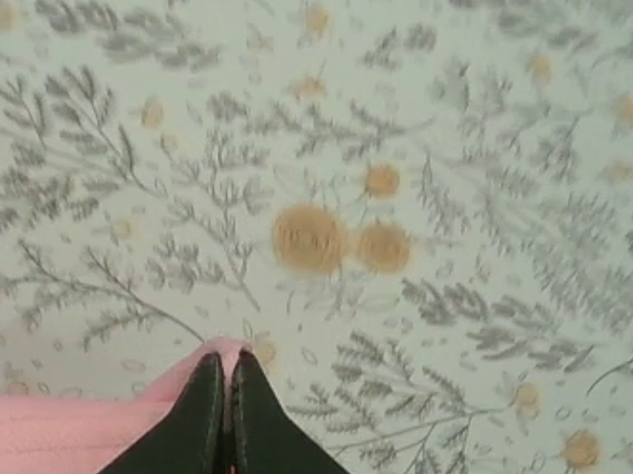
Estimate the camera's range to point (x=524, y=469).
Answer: 37.8 centimetres from the camera.
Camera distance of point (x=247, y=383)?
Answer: Close to 12.3 centimetres.
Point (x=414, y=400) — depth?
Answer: I'd estimate 37.7 centimetres.
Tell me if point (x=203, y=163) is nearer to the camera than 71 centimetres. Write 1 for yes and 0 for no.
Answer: 1
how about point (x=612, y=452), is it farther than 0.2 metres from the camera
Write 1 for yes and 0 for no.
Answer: 1
